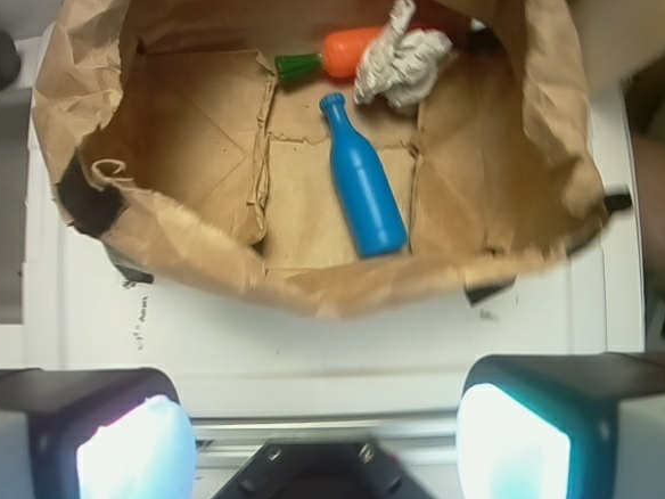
The distance between the lens and the blue bottle at (364, 191) is 242 millimetres.
The image puts the spot at (72, 201) at a depth of 134 millimetres.
The distance between the lens and the spot at (265, 72) is 259 millimetres.
From where the picture was taken, the spot at (83, 308) is about 243 millimetres away.
The depth at the spot at (505, 303) is 268 millimetres.
Looking at the spot at (462, 66) and the spot at (88, 181), the one further back is the spot at (462, 66).
From where the picture was taken, the spot at (297, 365) is about 252 millimetres away.
